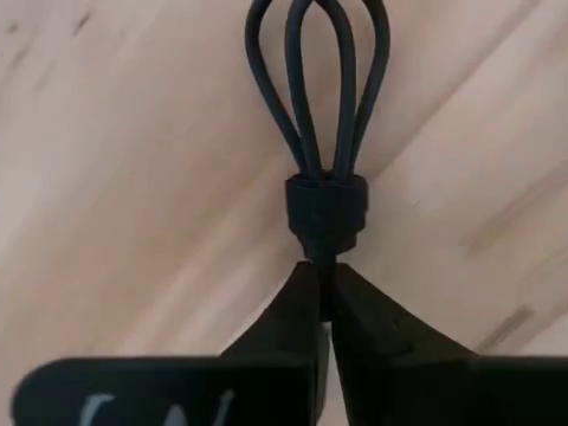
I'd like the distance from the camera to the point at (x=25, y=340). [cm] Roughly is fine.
About 12 cm

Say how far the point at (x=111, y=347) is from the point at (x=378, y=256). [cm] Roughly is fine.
About 9 cm

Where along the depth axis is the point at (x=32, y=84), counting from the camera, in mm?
About 103 mm

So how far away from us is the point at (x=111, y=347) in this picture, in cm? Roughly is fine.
About 12 cm

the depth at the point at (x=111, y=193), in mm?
About 109 mm

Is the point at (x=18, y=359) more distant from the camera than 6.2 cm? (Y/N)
Y

